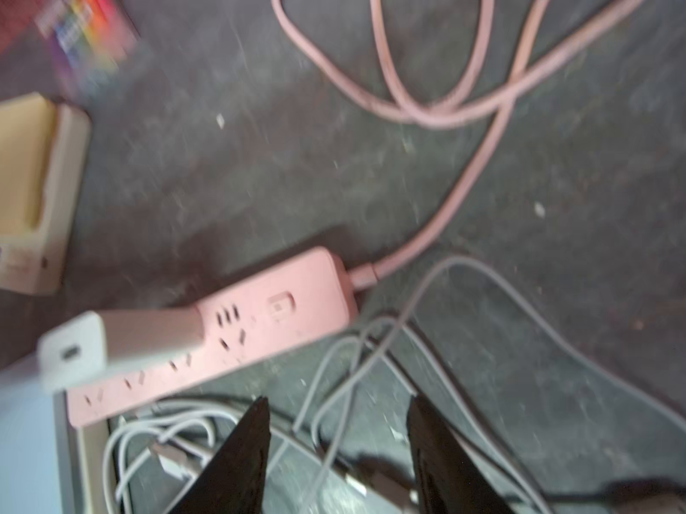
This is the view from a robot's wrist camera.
The axial distance from the jaws to the white charger block seen at (106,343) is 1.4 in.
Measured against the claw, the white charger block seen at (106,343) lies left.
